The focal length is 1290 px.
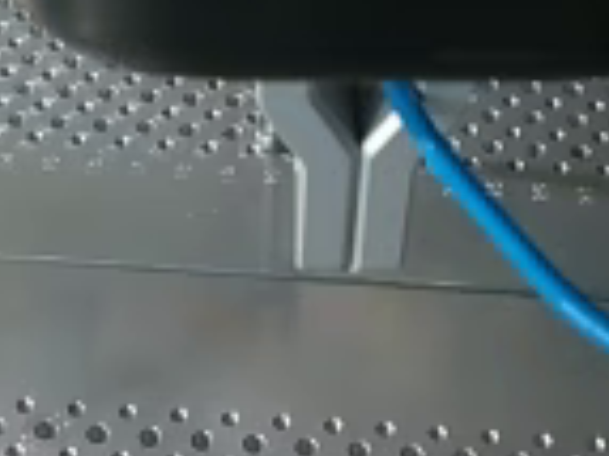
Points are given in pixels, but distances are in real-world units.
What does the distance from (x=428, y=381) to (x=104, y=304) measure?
13.5cm

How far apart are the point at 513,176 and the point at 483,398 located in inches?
4.63

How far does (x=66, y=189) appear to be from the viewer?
56.8 centimetres

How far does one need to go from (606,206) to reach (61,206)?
240mm

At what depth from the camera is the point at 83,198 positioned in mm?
565

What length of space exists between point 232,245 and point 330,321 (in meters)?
0.056

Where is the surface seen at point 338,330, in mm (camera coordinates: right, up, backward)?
(14, -42, -529)

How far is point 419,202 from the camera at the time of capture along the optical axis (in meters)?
0.574

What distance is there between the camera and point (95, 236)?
0.552 meters

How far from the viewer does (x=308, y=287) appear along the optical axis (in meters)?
0.541

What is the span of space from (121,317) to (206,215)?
0.063 metres

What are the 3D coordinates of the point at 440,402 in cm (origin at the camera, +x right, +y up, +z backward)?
(5.3, -6.8, -51.1)

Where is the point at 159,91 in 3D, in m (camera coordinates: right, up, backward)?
(-0.068, 0.064, -0.606)

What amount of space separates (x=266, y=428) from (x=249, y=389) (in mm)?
18

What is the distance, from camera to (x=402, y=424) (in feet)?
1.651

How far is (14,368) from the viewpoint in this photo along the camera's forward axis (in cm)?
51.0

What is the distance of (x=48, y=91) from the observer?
0.604 m

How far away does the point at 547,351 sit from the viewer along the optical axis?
52.7cm
